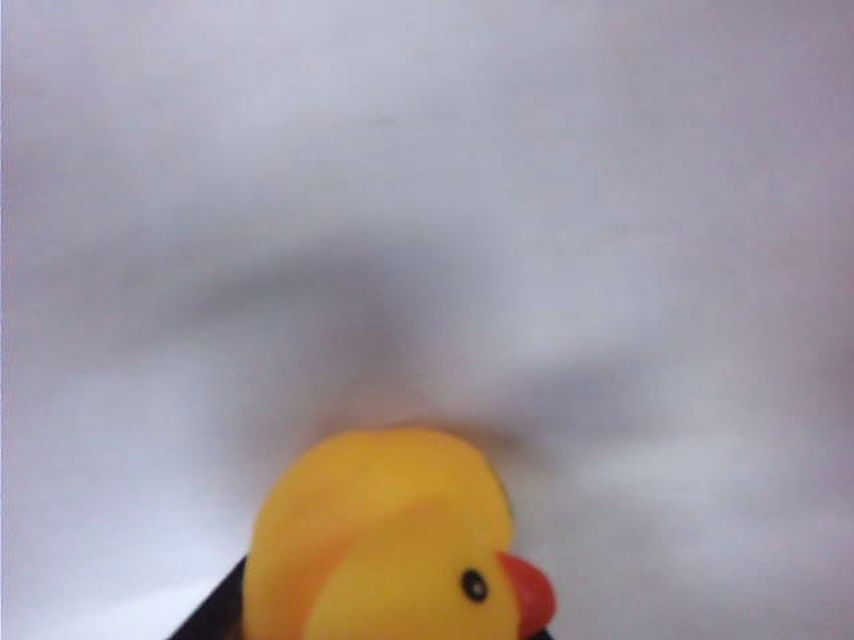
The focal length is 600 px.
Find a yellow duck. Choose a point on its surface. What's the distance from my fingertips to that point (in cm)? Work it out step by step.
Where the fingertips would meet: pixel (377, 554), depth ≈ 9.6 cm
Yellow duck: pixel (380, 539), depth ≈ 7.5 cm
Forward = object depth - fingertip depth = 7.5 - 9.6 = -2.1 cm
Right of the fingertips ≈ 0.2 cm
Down from the fingertips ≈ -1.0 cm
Straight-line distance = √(forward² + right² + down²) = √((-2.1)² + 0.2² + (-1.0)²) = 2.3 cm
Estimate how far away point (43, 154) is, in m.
0.095
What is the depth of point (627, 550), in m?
0.113
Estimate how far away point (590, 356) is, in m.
0.104
